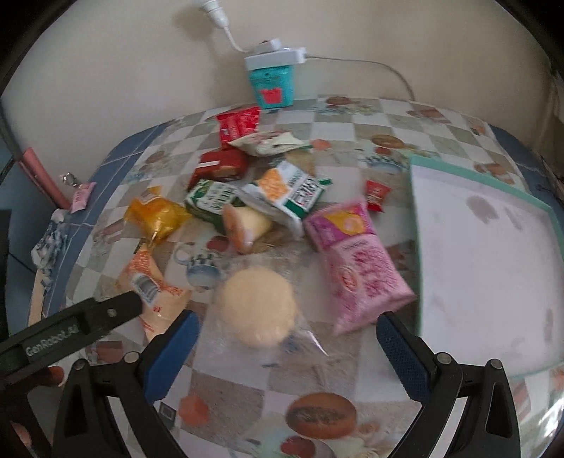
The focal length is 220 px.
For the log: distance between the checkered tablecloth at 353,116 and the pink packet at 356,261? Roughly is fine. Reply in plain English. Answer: Roughly 30 cm.
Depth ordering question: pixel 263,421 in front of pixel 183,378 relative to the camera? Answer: yes
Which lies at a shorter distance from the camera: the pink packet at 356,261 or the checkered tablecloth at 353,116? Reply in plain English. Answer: The pink packet is the nearer one.
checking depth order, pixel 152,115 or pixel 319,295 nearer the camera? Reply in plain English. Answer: It looks like pixel 319,295 is nearer.
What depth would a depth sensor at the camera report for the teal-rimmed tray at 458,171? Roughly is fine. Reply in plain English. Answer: Approximately 19 cm.
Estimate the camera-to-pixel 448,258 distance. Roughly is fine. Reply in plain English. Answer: Roughly 16 cm from the viewpoint.
